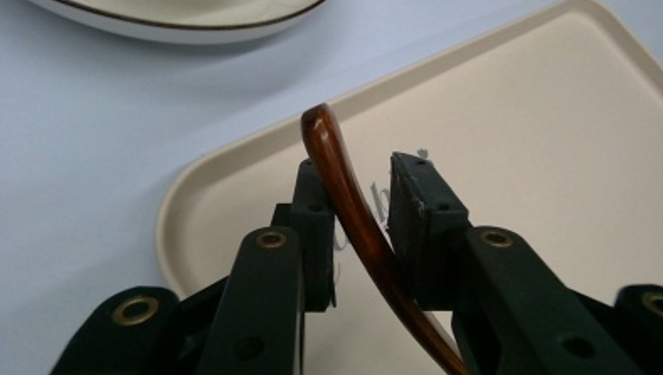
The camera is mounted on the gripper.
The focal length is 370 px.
### What's the depth to the handle located at <344, 185>?
That's 8.6 centimetres.

### How far away from the viewer does the point at <317, 236> sit?
8.1 centimetres.

### From where this photo was taken, how far away is the point at <581, 116>?
24.5 centimetres or so.

